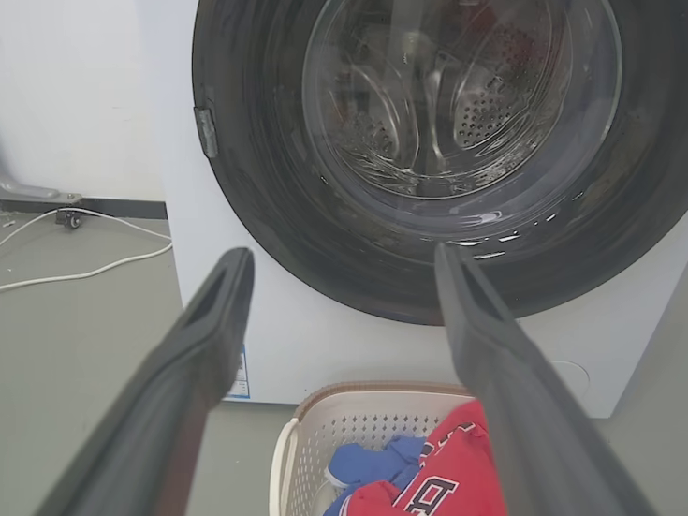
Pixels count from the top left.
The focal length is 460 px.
i need the depth for point column 553, row 215
47.2 centimetres

Based on this photo, what's the distance between point column 639, row 162 and point column 266, row 186?
36.7 centimetres

Along the camera's depth axis, how much farther is point column 7, row 512 than point column 436, row 72?
12.4 centimetres

how far point column 7, row 512 from point column 553, row 215
74.3 centimetres

From this vantage point, how far off is point column 266, row 186?
46.5 centimetres

How far back from the lens is point column 639, row 162?
42.0 centimetres

What's the distance from my viewpoint to point column 263, row 109?
43.4 centimetres

